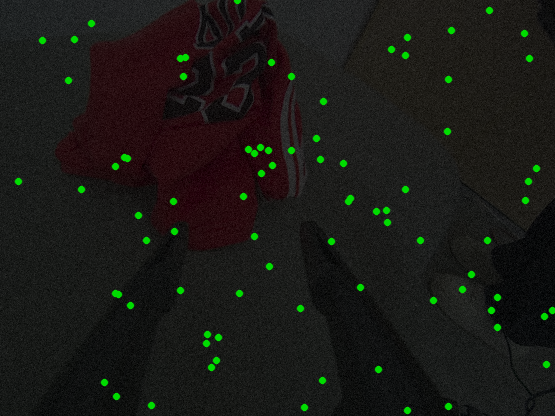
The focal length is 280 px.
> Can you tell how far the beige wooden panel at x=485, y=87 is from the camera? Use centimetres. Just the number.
103.5
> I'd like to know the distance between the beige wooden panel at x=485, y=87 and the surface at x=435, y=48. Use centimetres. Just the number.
22.1
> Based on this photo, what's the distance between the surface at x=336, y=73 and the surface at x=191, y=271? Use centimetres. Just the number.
46.0
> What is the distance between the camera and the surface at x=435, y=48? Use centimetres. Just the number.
105.9
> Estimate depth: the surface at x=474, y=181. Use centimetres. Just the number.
121.6
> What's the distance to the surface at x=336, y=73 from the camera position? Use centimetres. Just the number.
50.8
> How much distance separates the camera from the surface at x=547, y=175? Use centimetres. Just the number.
106.1
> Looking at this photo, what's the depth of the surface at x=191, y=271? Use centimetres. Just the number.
18.1
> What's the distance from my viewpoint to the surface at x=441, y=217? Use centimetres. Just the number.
38.8
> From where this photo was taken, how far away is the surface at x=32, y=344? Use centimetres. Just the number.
12.5
